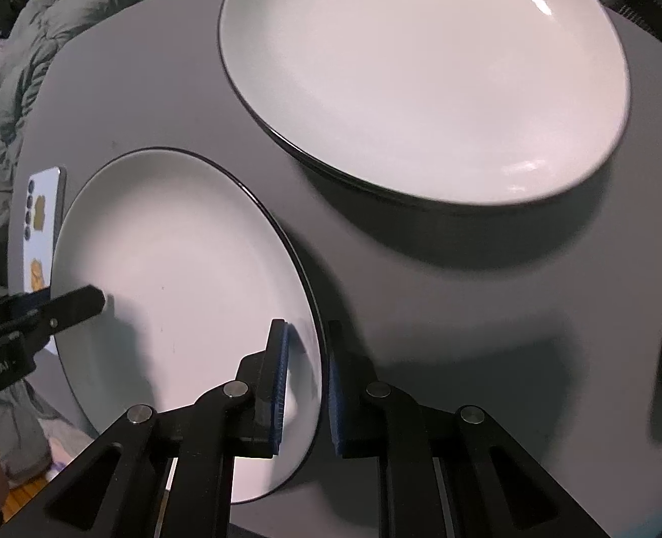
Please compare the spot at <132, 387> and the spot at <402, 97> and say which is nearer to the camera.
spot at <402, 97>
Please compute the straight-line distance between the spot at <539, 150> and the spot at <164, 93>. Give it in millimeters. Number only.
192
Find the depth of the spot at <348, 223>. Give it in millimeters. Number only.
123
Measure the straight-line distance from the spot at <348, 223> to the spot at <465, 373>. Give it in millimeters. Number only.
79
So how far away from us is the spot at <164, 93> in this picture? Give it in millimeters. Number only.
142
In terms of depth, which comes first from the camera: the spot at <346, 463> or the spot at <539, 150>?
spot at <539, 150>
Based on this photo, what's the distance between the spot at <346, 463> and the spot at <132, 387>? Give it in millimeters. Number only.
126
